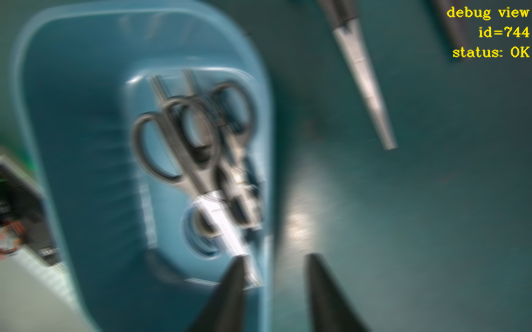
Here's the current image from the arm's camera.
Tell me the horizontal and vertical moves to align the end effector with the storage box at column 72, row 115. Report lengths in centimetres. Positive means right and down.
-14.7, -5.6
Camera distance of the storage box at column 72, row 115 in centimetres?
13.8
